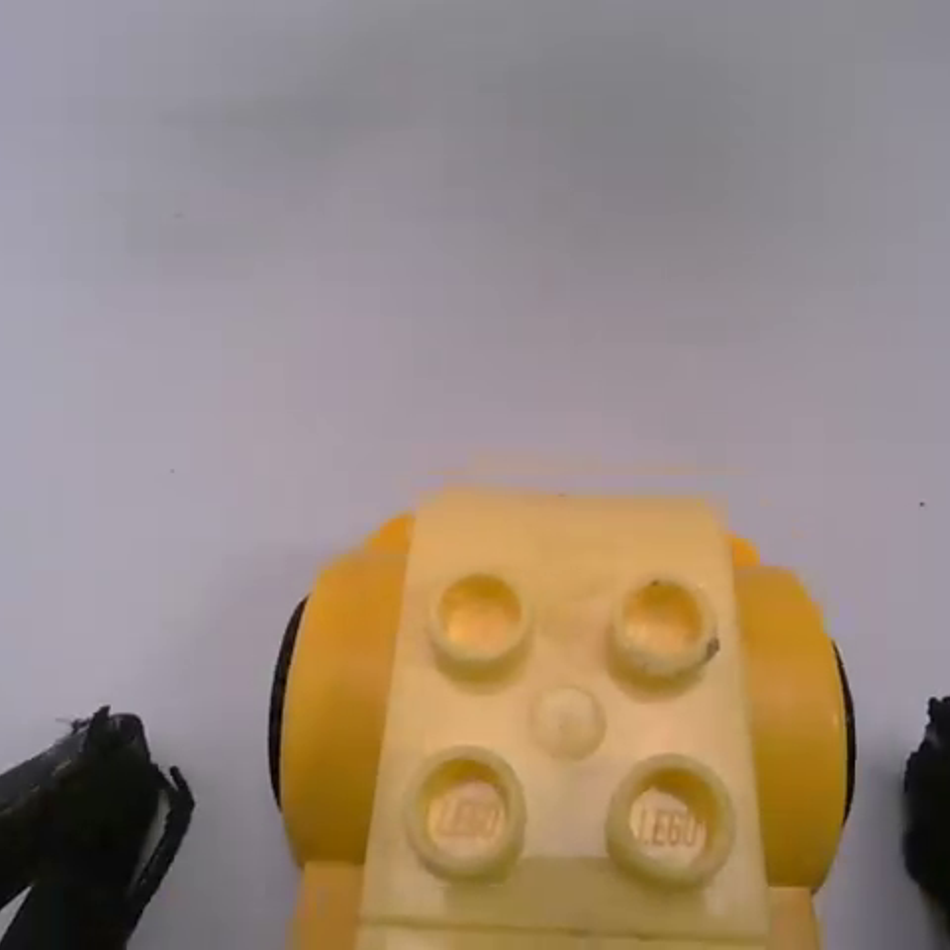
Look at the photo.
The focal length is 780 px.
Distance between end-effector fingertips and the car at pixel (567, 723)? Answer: That's about 31 millimeters.
